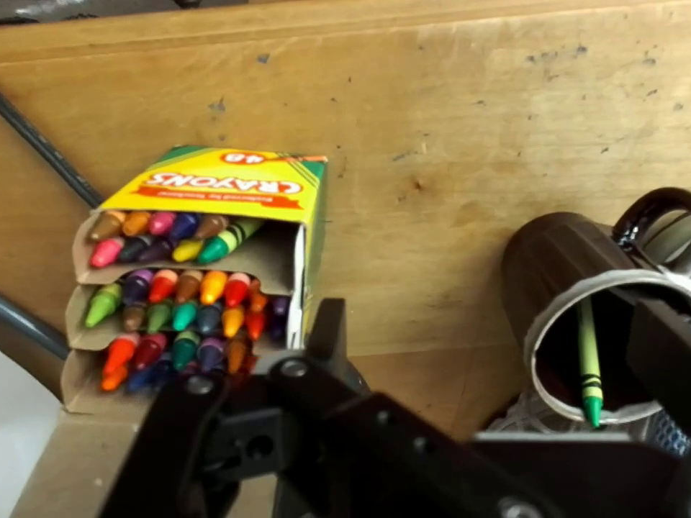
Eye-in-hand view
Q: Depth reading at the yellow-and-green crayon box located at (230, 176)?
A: 0.224 m
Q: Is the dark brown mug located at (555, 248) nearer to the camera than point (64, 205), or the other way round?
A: the dark brown mug located at (555, 248)
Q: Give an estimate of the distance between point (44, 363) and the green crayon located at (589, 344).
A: 0.301 m
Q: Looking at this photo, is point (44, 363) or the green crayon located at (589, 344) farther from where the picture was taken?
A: point (44, 363)
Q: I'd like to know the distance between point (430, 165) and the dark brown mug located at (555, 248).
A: 0.074 m
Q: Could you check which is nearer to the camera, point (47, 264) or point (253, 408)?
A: point (253, 408)
